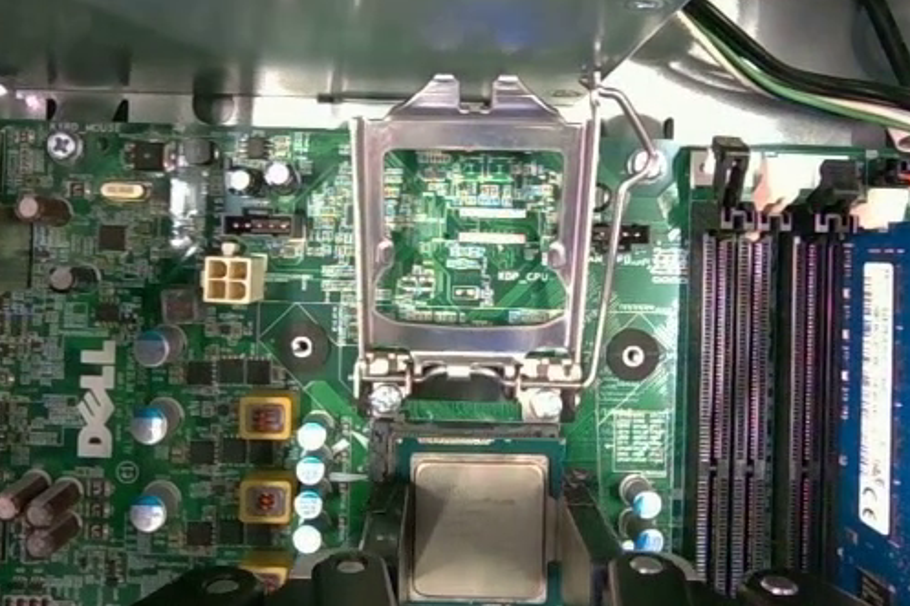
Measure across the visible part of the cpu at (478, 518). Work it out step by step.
Real size: about 3.4 cm
Edge pixels: (476, 604), (480, 454)
Apparent size = sqrt((480 - 476)^2 + (604 - 454)^2) = 150 px
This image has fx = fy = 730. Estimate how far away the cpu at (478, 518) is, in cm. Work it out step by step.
Depth = focal length * real size / apparent size = 730 * 3.4 / 150 = 16.5 cm
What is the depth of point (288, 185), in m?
0.158
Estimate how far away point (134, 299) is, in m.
0.165
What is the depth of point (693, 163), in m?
0.166
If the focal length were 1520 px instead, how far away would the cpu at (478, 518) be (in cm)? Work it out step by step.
Depth = focal length * real size / apparent size = 1520 * 3.4 / 150 = 34.5 cm
